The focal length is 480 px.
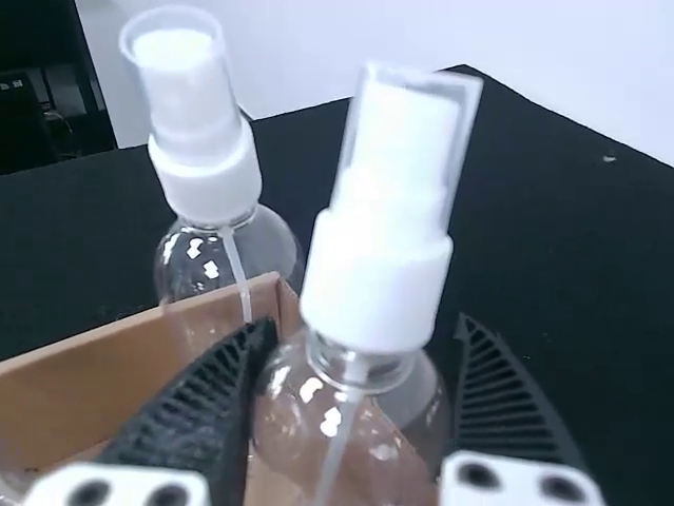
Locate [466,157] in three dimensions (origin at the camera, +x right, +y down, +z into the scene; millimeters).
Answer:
(86, -63, 318)

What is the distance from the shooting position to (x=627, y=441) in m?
0.181

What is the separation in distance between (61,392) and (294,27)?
2.145 feet

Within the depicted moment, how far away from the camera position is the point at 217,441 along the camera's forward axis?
85 millimetres

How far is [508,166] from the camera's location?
310 mm

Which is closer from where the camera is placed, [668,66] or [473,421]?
[473,421]

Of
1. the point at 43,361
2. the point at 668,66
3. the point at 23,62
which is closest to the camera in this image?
the point at 43,361

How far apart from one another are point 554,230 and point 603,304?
5.3cm

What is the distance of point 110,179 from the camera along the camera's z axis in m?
0.304

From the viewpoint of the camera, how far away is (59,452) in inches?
6.79

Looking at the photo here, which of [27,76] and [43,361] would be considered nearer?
[43,361]

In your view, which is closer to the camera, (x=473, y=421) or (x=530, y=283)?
(x=473, y=421)

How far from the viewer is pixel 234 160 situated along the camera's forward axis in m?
0.100

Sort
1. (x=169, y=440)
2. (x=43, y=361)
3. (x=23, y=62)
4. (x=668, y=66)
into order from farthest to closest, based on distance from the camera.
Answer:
(x=23, y=62), (x=668, y=66), (x=43, y=361), (x=169, y=440)

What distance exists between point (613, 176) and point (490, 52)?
0.184 meters

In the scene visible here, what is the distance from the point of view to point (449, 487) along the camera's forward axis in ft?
0.242

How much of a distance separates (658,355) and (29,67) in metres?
1.598

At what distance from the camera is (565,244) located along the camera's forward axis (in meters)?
0.259

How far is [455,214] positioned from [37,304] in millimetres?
225

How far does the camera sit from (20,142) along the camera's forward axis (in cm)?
135.3

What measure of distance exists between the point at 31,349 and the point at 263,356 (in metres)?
0.162

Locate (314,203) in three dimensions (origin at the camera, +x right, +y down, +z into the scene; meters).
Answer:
(-0.013, -0.029, 0.279)

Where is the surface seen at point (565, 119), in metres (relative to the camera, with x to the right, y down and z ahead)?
(0.167, -0.098, 0.352)
